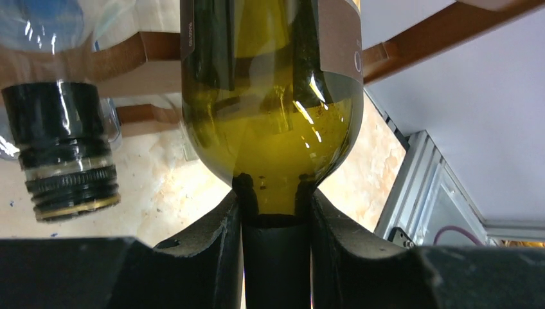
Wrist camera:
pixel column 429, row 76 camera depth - 46.7 cm
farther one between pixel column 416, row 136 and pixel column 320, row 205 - Pixel column 416, row 136
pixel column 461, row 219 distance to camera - 57.1 cm
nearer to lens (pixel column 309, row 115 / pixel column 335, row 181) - Pixel column 309, row 115
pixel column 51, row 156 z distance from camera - 9.6 cm
